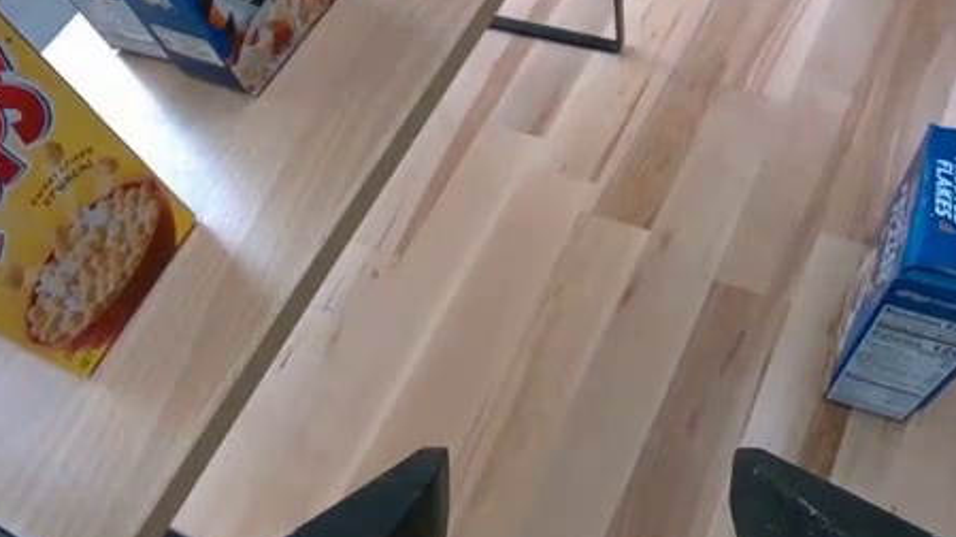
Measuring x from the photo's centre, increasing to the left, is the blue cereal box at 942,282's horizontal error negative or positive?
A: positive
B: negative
B: negative

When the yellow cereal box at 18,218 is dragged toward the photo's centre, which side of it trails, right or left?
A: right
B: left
B: left

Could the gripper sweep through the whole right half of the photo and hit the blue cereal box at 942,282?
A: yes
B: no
A: yes

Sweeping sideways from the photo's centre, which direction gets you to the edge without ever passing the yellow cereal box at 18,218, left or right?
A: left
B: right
B: right

